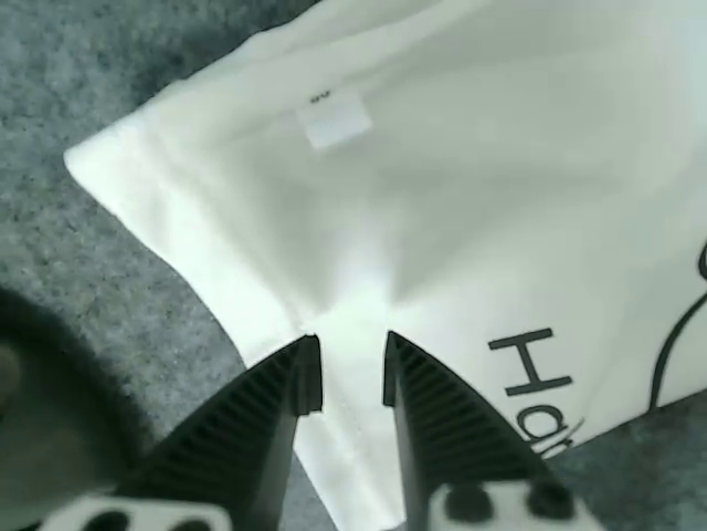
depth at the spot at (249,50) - 4.8 inches
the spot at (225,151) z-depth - 5.4 inches
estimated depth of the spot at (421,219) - 5.7 inches
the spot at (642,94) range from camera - 5.2 inches
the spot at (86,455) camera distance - 5.7 inches
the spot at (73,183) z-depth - 5.3 inches
